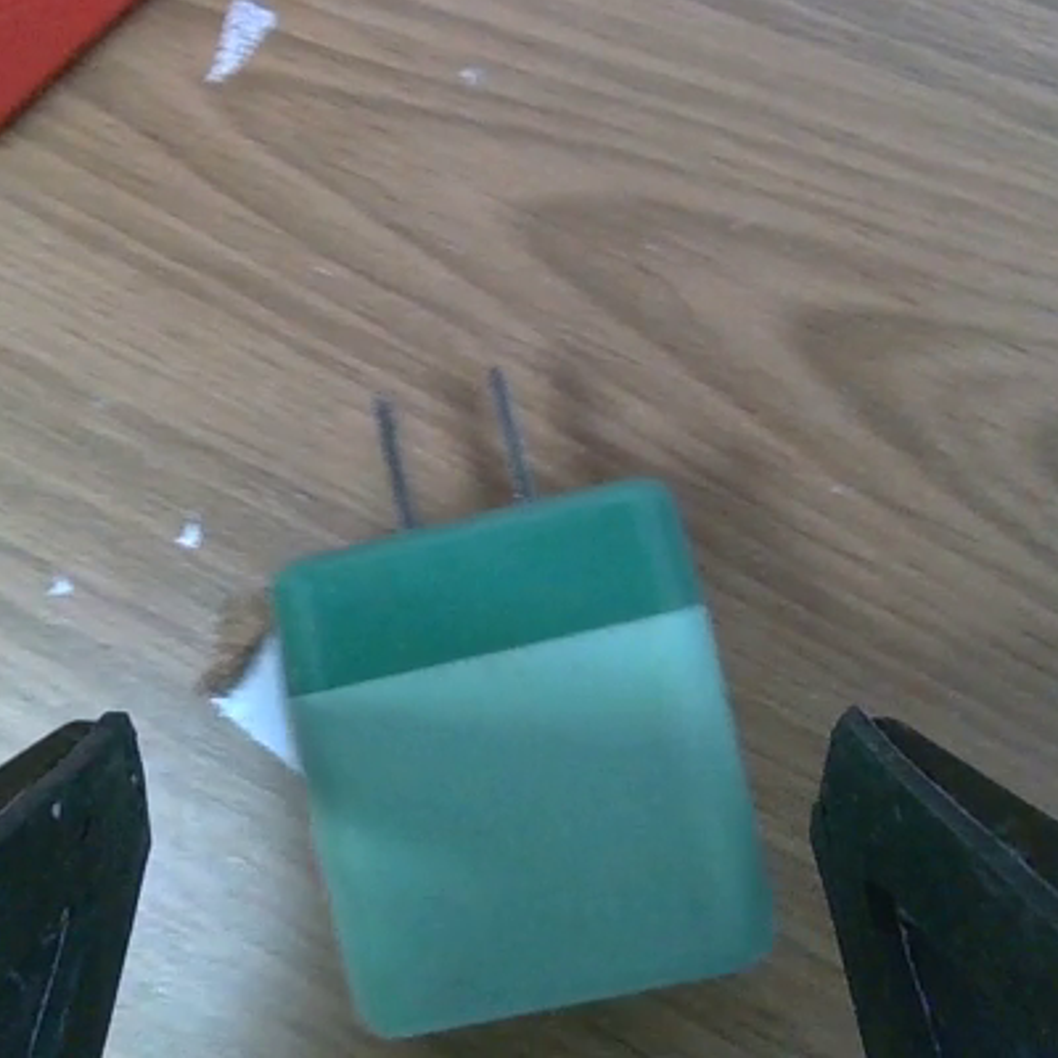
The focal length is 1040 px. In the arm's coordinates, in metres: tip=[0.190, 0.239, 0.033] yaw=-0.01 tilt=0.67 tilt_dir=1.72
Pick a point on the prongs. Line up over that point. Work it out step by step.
Prongs: at (511, 440)
Going straight down, the gripper lands at: (485, 783)
Offset right in the picture ~ 0.001 m
Offset up in the picture ~ 0.037 m
Picture right, in the arm's axes = (cos(yaw), sin(yaw)) = (cos(-0.01), sin(-0.01)) = (1.000, -0.010)
Picture up, in the arm's axes = (-sin(yaw), cos(yaw)) = (0.010, 1.000)
Move = offset right * picture right + offset up * picture up = 0.001 * (1.000, -0.010) + 0.037 * (0.010, 1.000) = (0.001, 0.037) m
Target = tip + move = (0.190, 0.239) + (0.001, 0.037) = (0.191, 0.276) m
Distance to move = sqrt(0.001**2 + 0.037**2) = 0.037 m
Lined up to begin with (within 0.02 m)? 0.037 >= 0.02, so no
